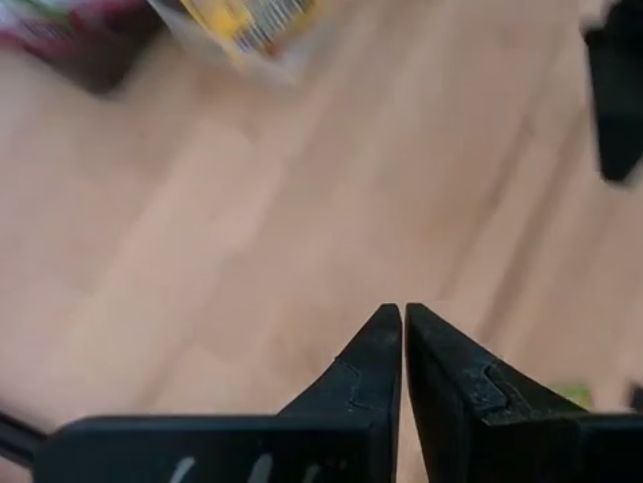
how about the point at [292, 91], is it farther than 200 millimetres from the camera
yes
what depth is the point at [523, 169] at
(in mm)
424 millimetres
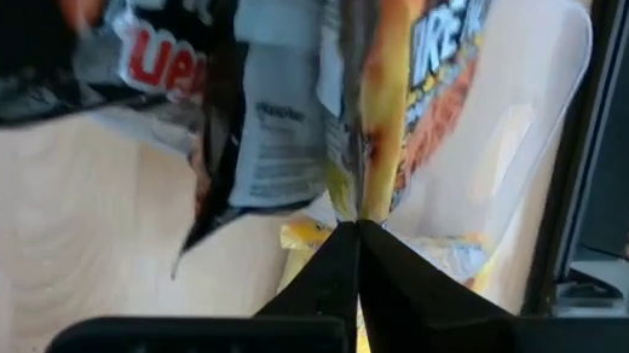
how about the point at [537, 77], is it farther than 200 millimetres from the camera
yes
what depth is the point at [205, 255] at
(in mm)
203 millimetres
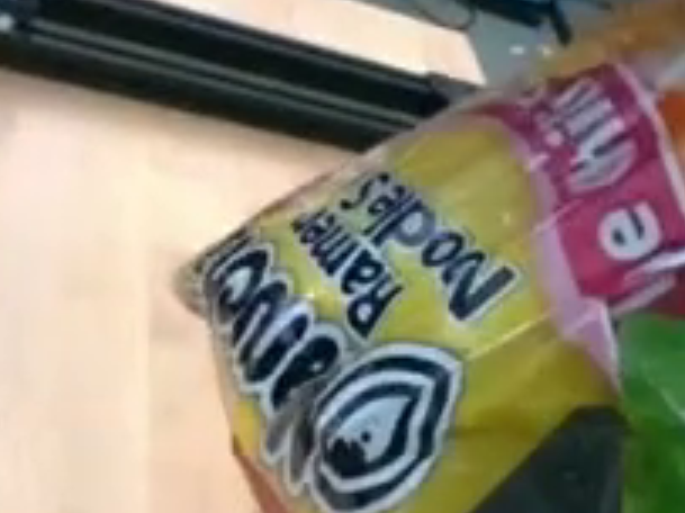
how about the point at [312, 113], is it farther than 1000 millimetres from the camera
no
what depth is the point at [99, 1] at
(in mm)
618 millimetres
